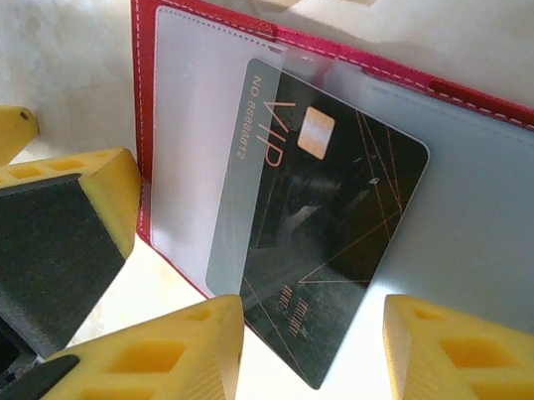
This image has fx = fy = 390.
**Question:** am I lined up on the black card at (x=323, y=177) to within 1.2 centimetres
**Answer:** No.

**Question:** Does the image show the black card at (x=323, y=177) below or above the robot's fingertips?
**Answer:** Above.

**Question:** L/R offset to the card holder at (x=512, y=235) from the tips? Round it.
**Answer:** 4 centimetres to the right.

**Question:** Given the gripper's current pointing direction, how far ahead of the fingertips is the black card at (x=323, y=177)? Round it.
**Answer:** 2 centimetres.

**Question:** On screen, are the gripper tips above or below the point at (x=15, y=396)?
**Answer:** Above.

